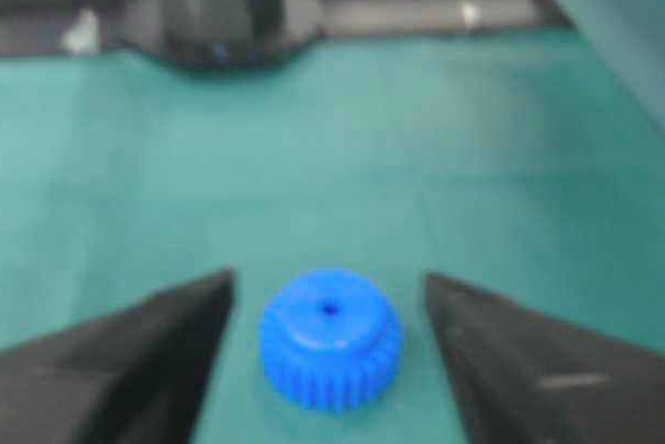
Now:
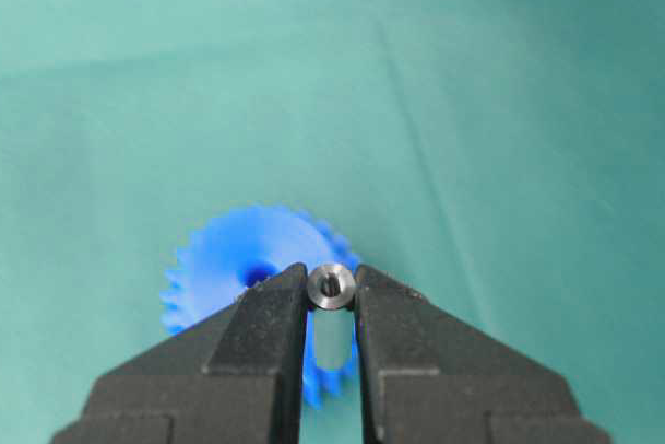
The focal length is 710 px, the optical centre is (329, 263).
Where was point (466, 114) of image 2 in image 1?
[473, 243]
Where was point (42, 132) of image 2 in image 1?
[177, 234]
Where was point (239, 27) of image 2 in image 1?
[317, 183]
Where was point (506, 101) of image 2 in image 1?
[501, 238]
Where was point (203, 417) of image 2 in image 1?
on the gripper
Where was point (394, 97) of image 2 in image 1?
[423, 230]
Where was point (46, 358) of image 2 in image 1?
hidden
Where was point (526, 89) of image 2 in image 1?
[516, 232]
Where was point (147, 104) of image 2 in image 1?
[251, 223]
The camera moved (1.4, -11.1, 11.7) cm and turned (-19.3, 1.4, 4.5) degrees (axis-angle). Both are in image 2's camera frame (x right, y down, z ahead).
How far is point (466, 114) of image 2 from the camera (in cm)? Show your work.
Match in image 1: (473, 243)
Lens distortion: small
With the camera's turn undone = (473, 243) rotated by (19.3, -1.4, -4.5) degrees = (453, -19)
Parallax in y = -19 - 114 = -133 px
Pixels from centre = -19 - 263 = -282 px
Depth = (focal length · move down - pixels from centre · move ahead) / parallax = (710 · (-11.1) - (-282) · 11.7) / (-133) = (-7881 - (-3299.4)) / (-133) = -4581.6 / (-133) = 34.4 cm
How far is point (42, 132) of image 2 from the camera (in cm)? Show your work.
Match in image 1: (177, 234)
Lens distortion: small
With the camera's turn undone = (177, 234) rotated by (19.3, -1.4, -4.5) degrees = (135, -5)
Parallax in y = -5 - 132 = -137 px
Pixels from centre = -5 - 263 = -268 px
Depth = (focal length · move down - pixels from centre · move ahead) / parallax = (710 · (-11.1) - (-268) · 11.7) / (-137) = (-7881 - (-3135.6)) / (-137) = -4745.4 / (-137) = 34.6 cm
